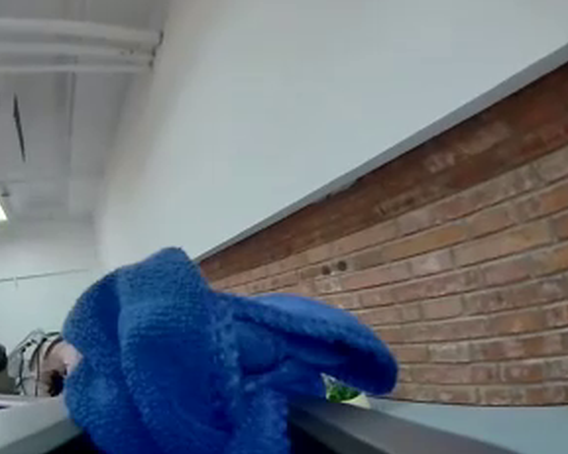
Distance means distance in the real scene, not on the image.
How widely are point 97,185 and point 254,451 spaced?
4425 millimetres

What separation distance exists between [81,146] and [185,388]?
3539 millimetres

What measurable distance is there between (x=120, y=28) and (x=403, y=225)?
179.2cm

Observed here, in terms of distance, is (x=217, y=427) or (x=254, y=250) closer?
(x=217, y=427)

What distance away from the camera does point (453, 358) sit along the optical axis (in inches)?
28.57

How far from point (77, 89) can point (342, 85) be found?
7.768ft

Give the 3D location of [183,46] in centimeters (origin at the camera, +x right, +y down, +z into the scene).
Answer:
(-47.7, -96.4, 137.7)

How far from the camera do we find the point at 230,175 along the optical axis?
3.869 feet

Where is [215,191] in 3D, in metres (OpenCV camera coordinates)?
(-0.295, -0.157, 1.275)

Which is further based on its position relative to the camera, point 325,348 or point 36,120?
point 36,120

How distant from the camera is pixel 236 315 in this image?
0.289ft

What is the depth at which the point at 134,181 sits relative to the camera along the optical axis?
222.8 centimetres

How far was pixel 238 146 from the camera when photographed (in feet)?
3.670

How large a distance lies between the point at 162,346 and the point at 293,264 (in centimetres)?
108.8

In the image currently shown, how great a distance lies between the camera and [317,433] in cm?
7.4

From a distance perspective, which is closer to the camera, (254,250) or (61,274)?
(254,250)

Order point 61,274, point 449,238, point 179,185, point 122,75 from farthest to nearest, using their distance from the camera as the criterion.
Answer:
point 61,274, point 122,75, point 179,185, point 449,238

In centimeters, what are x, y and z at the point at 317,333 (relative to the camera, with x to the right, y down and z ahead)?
(1.2, 3.5, 9.7)

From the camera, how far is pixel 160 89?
5.429 feet

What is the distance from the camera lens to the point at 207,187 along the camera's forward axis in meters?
1.332

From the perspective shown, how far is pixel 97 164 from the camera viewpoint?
10.307 ft

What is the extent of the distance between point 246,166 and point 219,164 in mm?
197

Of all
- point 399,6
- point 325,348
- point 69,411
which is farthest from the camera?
point 399,6
